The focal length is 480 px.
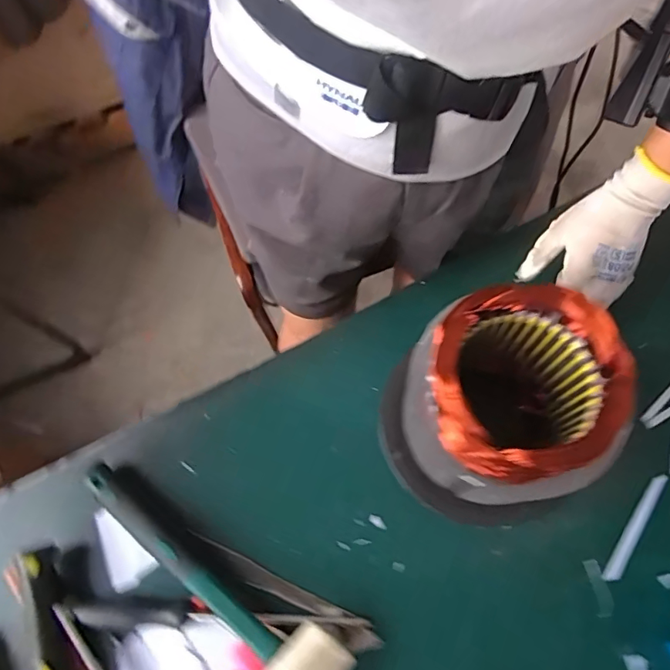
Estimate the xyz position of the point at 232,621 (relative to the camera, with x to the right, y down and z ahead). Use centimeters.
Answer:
(-8.5, 24.1, 39.8)

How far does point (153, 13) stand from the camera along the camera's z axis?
2.658 feet

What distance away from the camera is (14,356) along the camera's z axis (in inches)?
61.31

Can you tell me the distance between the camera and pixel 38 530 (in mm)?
474

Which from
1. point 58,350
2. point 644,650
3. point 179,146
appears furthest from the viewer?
point 58,350

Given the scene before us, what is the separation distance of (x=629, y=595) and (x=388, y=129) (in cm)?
45.5

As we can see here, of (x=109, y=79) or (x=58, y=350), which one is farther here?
(x=109, y=79)

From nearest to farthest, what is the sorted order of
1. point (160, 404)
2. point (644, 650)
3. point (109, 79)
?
point (644, 650) → point (160, 404) → point (109, 79)

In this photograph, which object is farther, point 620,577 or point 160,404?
point 160,404

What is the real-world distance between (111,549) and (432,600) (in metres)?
0.297

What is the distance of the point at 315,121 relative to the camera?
40.1 centimetres

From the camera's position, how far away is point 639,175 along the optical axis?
15.86 inches

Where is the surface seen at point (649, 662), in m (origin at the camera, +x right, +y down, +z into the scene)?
(0.275, 0.287, 0.382)

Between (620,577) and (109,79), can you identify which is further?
(109,79)

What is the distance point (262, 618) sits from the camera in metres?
0.405

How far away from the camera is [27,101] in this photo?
66.75 inches

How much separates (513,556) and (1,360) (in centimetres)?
160.8

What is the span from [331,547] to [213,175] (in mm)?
777

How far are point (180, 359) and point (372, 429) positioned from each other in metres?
1.016

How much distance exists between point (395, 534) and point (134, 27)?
2.800ft

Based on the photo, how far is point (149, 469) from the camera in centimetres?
48.2

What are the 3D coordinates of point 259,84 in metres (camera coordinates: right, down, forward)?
(-0.060, -0.205, 0.418)

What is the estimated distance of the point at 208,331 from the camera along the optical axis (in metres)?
1.401
